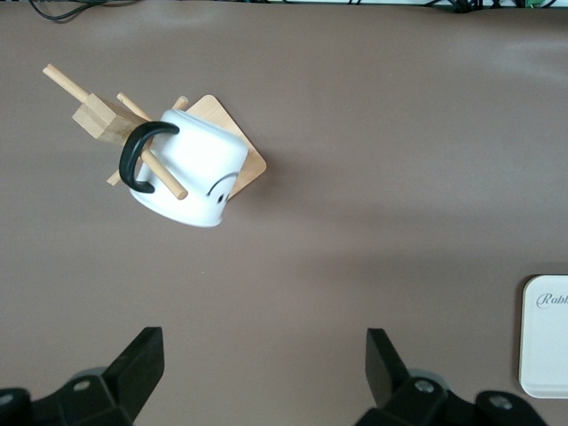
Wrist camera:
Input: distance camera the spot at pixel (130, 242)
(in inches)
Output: 24.0
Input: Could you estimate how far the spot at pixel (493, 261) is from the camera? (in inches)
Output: 23.7
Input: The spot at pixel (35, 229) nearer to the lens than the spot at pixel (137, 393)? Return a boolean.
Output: False
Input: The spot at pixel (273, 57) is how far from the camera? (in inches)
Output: 23.1
